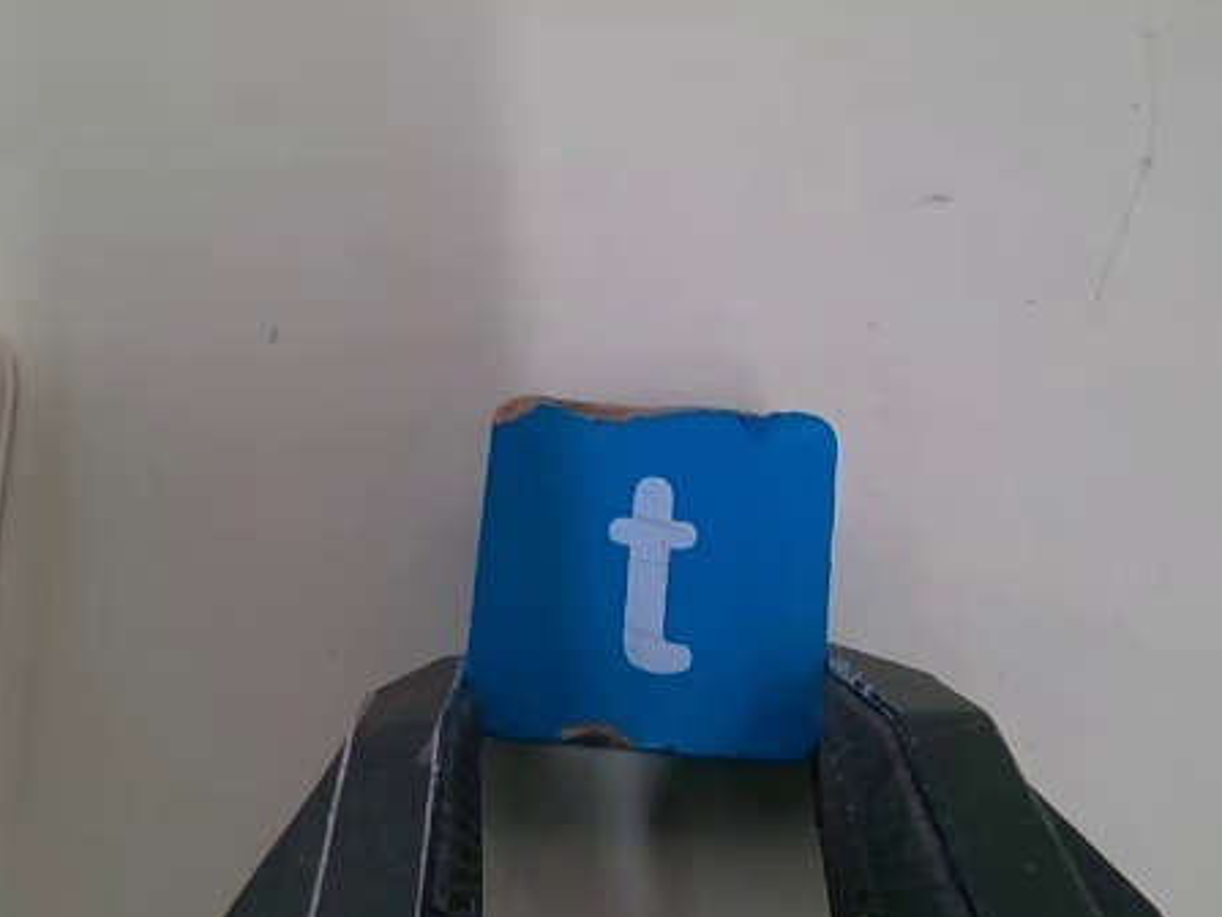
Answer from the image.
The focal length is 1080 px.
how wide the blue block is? 0.031 meters
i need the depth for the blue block 0.094 meters
